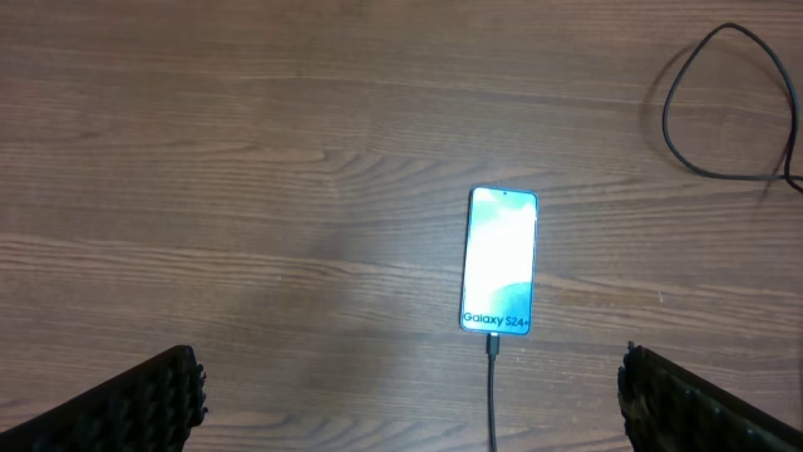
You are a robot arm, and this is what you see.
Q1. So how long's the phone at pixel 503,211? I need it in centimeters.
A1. Roughly 15.6 centimeters.

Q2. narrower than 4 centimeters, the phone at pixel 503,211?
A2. No.

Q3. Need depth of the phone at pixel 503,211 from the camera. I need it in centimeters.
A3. Roughly 45.3 centimeters.

